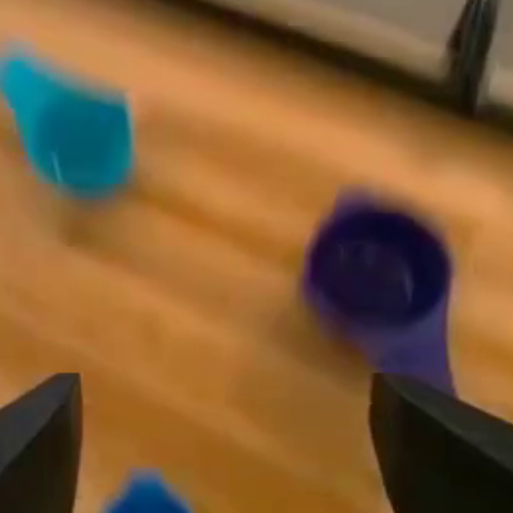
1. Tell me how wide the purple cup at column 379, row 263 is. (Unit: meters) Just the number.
0.077
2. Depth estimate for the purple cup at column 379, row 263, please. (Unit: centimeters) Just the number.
35.7
